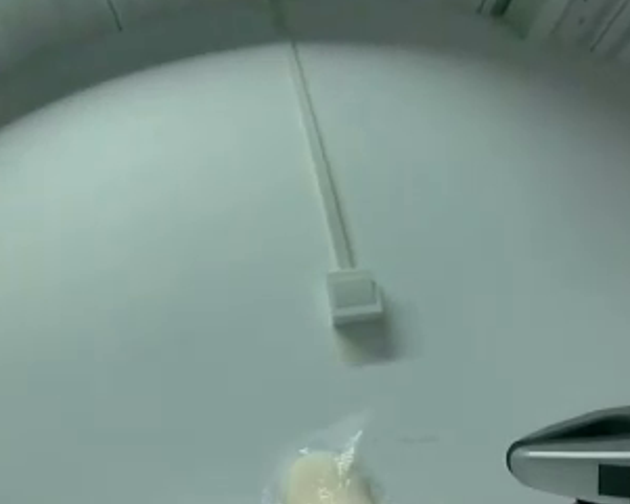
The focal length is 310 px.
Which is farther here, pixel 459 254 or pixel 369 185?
pixel 369 185

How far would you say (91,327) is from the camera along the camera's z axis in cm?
52.1

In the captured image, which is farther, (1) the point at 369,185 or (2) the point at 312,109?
(2) the point at 312,109

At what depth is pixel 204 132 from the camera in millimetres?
739

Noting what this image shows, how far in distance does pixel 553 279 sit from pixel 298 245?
1.802ft

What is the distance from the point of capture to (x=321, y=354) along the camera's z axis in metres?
0.51

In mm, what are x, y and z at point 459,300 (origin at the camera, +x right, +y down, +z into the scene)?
(272, 80, 561)

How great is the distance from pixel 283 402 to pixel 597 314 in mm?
716

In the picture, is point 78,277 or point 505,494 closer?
point 505,494

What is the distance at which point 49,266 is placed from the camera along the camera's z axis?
583 mm

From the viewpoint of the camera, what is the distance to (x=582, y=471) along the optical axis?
10.8 cm

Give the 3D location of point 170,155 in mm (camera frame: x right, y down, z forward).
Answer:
(-318, -228, 707)

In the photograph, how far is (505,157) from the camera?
750 millimetres

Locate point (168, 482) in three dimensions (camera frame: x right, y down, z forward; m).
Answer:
(-0.253, 0.359, 0.396)

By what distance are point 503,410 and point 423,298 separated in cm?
25.9

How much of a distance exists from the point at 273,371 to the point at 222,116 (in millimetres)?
609

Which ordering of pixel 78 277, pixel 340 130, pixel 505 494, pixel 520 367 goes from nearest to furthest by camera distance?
pixel 505 494 → pixel 520 367 → pixel 78 277 → pixel 340 130

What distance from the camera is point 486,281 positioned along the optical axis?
0.58 metres

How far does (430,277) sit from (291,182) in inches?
13.05

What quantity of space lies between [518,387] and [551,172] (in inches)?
23.35

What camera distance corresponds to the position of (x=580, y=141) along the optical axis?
83.9 cm

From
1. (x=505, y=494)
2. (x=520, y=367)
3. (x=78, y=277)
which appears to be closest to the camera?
(x=505, y=494)

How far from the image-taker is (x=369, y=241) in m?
0.61
